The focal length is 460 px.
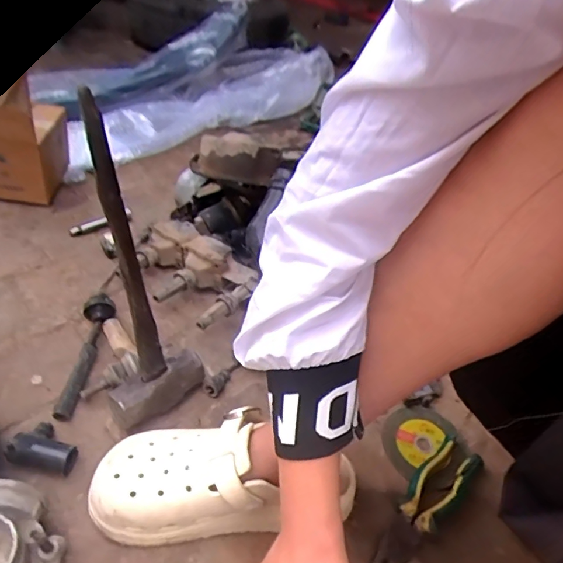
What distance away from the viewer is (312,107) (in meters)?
1.329

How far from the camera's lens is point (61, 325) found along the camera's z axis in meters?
0.610

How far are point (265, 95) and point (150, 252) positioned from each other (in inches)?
28.72

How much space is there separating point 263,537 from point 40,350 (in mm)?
351

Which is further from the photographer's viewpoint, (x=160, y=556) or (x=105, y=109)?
(x=105, y=109)

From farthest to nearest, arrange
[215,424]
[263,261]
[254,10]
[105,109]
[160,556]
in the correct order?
[254,10] > [105,109] > [215,424] > [160,556] > [263,261]

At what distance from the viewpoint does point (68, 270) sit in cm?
68.3

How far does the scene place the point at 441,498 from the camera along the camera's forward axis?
50.5cm

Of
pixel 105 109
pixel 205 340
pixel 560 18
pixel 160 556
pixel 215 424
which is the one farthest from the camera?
pixel 105 109

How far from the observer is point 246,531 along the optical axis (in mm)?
443

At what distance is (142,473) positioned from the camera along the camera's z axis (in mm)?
421

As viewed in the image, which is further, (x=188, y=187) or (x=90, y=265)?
(x=188, y=187)

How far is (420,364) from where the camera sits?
32.0 centimetres

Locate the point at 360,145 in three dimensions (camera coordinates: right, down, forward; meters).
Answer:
(0.045, -0.077, 0.259)

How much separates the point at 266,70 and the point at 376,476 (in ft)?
3.885

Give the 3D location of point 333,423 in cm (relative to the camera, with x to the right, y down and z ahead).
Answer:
(3.5, 9.5, 30.6)

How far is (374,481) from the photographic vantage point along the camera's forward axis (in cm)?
51.1

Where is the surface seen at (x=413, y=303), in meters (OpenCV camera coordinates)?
(0.086, 0.015, 0.296)

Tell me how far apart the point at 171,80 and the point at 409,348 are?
1.104m

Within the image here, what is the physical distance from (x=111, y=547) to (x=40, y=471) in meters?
0.107

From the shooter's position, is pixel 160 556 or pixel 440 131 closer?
pixel 440 131

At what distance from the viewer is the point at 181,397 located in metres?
0.536

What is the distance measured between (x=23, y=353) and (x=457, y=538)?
0.539 m
